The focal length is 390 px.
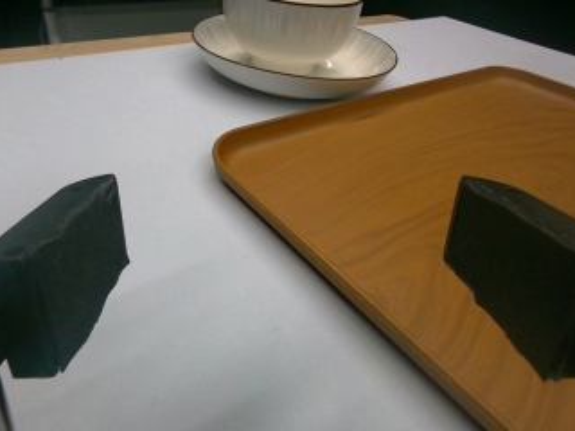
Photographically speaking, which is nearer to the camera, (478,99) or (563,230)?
(563,230)

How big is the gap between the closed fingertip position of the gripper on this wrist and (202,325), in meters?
0.06

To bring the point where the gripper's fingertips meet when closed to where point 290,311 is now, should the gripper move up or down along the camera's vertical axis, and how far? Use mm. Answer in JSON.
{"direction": "down", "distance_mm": 36}

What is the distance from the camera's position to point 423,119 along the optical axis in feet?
1.04

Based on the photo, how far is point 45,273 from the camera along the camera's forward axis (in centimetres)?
6.3

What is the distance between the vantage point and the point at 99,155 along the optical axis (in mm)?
221

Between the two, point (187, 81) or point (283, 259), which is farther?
point (187, 81)

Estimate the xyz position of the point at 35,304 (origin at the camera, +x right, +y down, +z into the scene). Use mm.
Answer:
(-42, 15, 61)

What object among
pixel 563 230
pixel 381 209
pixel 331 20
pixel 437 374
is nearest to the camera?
pixel 563 230

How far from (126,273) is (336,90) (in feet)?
0.69

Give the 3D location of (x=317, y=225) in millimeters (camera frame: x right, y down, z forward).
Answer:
(14, 5, 197)

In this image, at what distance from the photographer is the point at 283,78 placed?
28.1 cm

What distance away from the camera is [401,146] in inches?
10.89

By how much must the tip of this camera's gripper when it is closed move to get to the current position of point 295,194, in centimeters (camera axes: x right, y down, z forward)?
(0.2, -1.3, 10.2)

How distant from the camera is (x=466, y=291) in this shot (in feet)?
0.58

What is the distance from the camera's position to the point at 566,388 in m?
0.15

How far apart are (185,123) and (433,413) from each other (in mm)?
222

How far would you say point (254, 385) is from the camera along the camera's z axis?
13.0cm

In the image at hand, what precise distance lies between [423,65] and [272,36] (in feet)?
0.72

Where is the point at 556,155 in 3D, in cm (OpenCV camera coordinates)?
(19.7, -4.4, 30.0)

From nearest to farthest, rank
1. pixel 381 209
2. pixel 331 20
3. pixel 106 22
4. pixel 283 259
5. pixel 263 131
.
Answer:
pixel 283 259, pixel 381 209, pixel 263 131, pixel 331 20, pixel 106 22

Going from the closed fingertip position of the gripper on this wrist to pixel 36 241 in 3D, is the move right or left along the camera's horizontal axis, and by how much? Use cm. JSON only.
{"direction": "left", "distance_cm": 4.4}

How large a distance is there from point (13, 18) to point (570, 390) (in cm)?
177.0

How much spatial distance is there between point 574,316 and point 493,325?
104 millimetres

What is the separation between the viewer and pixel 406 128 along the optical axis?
0.992 feet

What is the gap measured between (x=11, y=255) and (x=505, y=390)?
15.6 cm

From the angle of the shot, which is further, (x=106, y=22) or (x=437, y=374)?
(x=106, y=22)
